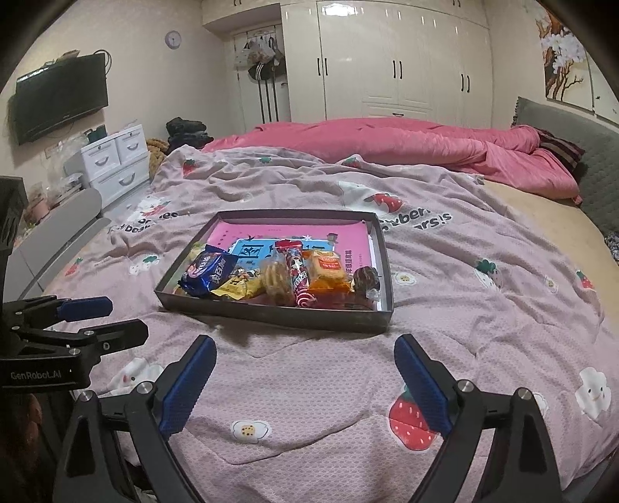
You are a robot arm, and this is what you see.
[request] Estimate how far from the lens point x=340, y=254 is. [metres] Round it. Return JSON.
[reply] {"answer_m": 0.36}
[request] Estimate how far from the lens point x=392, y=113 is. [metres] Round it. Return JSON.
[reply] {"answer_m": 2.05}
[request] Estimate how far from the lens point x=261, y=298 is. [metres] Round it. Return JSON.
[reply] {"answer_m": 0.27}
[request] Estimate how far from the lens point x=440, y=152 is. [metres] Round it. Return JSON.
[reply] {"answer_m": 0.69}
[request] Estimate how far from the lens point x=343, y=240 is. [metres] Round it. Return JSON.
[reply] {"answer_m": 0.39}
